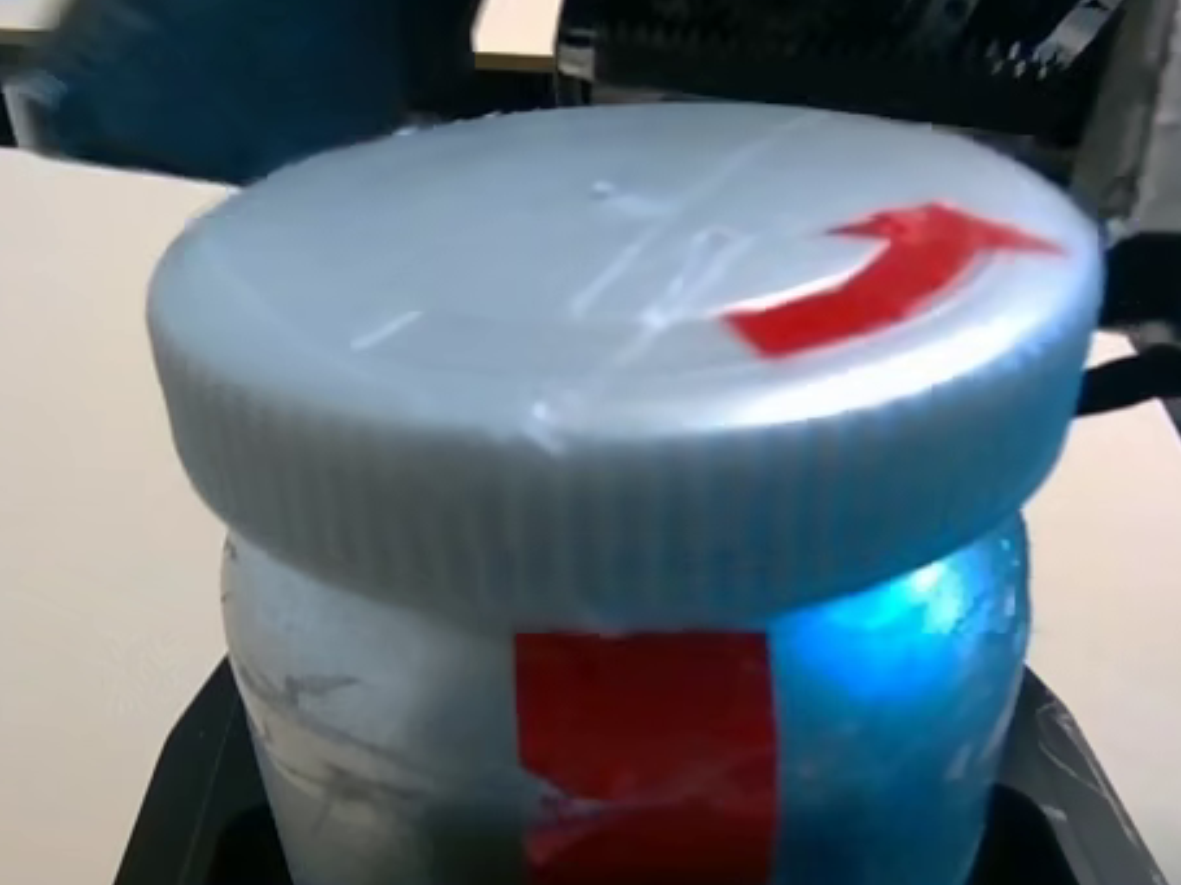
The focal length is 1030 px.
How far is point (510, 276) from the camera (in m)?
0.068
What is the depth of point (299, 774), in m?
0.074
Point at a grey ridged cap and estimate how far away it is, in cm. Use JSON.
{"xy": [473, 377], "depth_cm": 5.9}
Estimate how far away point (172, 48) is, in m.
0.117
